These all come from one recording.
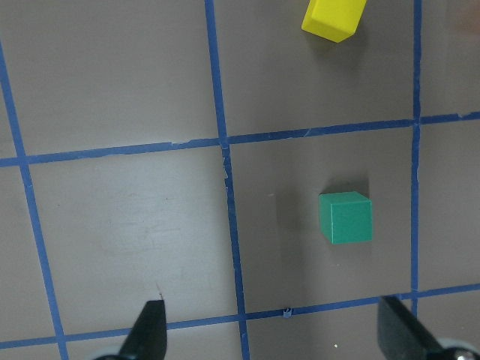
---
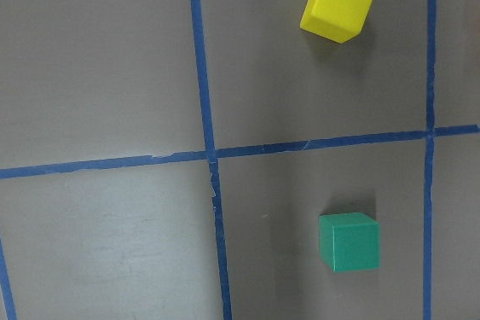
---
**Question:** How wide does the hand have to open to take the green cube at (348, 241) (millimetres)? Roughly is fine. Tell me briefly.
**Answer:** 64 mm, roughly.

